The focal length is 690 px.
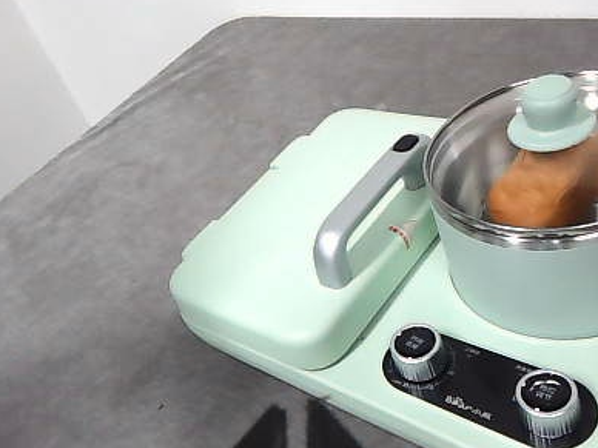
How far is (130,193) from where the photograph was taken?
0.831 meters

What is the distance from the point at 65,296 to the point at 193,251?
227 mm

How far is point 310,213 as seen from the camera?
0.547 m

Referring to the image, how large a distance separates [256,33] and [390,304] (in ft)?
2.252

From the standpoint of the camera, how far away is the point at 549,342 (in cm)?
42.9

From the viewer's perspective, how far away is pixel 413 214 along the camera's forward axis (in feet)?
1.682

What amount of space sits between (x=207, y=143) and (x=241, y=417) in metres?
0.424

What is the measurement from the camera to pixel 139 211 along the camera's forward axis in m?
0.795

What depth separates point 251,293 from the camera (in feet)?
1.639

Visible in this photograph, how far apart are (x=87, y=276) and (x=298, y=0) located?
543mm

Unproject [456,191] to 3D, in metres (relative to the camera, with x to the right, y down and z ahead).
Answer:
(0.104, -0.021, 0.458)

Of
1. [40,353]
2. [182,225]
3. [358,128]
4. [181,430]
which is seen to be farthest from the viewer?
[182,225]

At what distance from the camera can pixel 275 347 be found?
18.61 inches

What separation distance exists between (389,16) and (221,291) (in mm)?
592

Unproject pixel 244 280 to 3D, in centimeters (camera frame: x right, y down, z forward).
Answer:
(-4.1, 4.2, 51.2)

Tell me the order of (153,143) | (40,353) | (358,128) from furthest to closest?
(153,143) → (40,353) → (358,128)

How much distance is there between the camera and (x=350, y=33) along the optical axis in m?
0.965

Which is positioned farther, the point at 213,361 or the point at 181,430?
the point at 213,361

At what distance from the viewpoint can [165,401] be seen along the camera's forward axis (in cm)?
56.3

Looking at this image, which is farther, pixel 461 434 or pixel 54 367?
pixel 54 367

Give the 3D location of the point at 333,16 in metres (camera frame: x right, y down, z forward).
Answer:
(0.050, -0.300, 1.024)

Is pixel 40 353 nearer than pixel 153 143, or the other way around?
pixel 40 353

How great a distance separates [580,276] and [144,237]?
0.486 m
